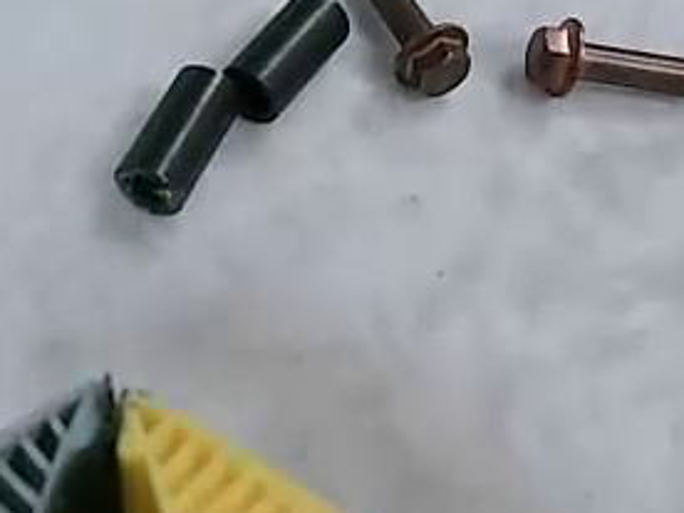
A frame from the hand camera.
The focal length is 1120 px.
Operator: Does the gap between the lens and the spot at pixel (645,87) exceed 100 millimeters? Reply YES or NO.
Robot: YES
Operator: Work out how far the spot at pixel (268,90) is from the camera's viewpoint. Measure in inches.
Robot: I'd estimate 10.3 inches.
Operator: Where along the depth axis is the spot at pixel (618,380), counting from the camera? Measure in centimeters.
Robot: The spot at pixel (618,380) sits about 25.8 centimeters away.
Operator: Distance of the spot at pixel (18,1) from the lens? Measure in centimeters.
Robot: Around 28.3 centimeters.
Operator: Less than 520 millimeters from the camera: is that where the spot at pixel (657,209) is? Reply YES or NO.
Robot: YES
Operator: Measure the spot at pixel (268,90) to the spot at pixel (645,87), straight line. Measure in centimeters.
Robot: 9.8 centimeters
